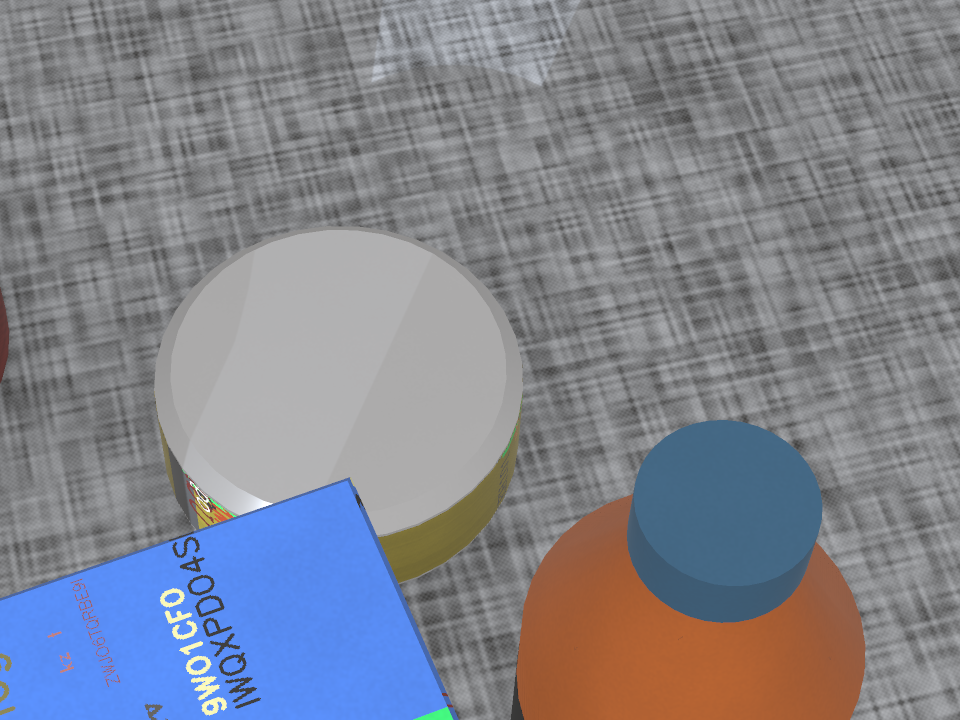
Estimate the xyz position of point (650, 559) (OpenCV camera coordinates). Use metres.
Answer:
(0.027, 0.032, 0.368)

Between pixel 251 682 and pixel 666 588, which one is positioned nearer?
pixel 251 682

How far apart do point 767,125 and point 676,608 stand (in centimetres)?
27.2

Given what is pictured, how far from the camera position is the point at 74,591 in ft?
1.009

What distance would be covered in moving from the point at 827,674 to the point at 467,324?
0.170 meters

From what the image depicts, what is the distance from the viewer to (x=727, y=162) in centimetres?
61.4

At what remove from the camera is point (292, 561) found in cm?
31.1

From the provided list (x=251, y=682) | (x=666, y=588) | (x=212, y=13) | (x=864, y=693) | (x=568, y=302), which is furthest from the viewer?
(x=212, y=13)

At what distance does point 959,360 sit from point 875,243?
4.0 cm

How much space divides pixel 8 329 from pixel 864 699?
22.3 cm

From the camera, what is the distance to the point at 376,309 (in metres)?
0.544

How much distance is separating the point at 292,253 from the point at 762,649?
0.205 meters

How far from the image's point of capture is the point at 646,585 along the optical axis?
1.232ft

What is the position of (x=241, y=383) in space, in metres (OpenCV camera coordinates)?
(-0.054, 0.005, 0.532)

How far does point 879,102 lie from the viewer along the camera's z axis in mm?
626

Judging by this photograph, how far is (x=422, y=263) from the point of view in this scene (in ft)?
1.808

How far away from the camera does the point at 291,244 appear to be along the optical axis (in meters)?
0.553

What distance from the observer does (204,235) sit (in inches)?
23.47

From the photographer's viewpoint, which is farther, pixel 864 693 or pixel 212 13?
pixel 212 13

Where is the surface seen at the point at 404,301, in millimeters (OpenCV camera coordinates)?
(-18, -14, 545)

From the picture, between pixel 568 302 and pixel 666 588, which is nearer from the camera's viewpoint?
pixel 666 588

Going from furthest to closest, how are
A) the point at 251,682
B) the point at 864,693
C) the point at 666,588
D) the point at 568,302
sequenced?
the point at 568,302 → the point at 864,693 → the point at 666,588 → the point at 251,682

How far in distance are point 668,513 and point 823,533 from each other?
195mm
